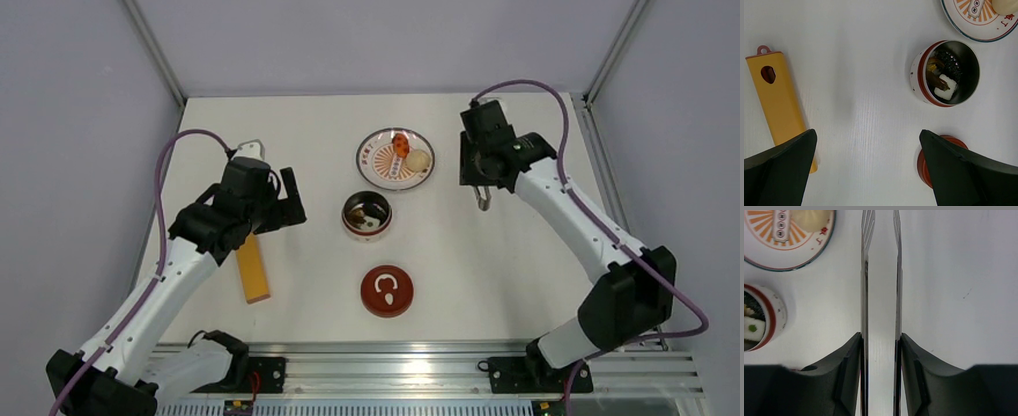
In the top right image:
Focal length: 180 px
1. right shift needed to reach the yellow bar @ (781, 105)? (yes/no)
No.
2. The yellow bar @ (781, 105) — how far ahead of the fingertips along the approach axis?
About 10.2 centimetres.
